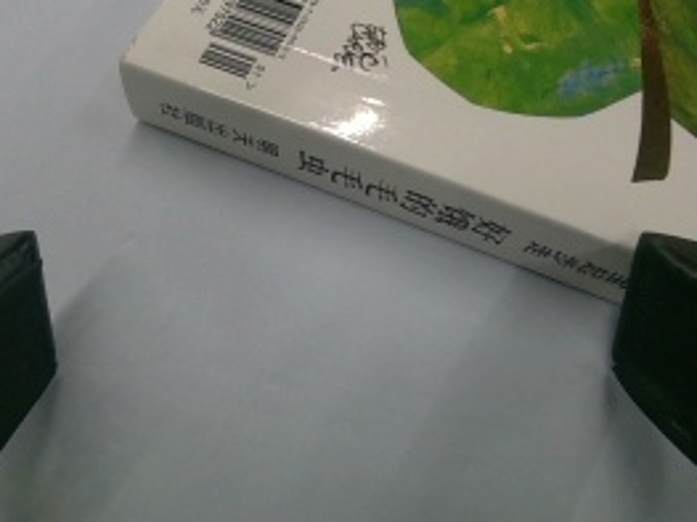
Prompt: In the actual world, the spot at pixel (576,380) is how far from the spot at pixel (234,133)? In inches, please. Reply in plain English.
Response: Measured point to point, the spot at pixel (576,380) and the spot at pixel (234,133) are 2.9 in apart.

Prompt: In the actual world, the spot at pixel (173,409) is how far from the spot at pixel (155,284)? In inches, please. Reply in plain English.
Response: Measured point to point, the spot at pixel (173,409) and the spot at pixel (155,284) are 0.9 in apart.

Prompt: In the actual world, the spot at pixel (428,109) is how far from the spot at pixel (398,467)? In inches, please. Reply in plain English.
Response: Measured point to point, the spot at pixel (428,109) and the spot at pixel (398,467) are 2.4 in apart.

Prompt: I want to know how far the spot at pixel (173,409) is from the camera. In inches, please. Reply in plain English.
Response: The depth of the spot at pixel (173,409) is 3.6 in.

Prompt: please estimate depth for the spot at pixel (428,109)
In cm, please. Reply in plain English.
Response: Relative to the camera, the spot at pixel (428,109) sits at a depth of 10.3 cm.

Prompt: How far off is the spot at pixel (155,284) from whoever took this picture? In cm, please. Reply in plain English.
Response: Relative to the camera, the spot at pixel (155,284) sits at a depth of 10.0 cm.

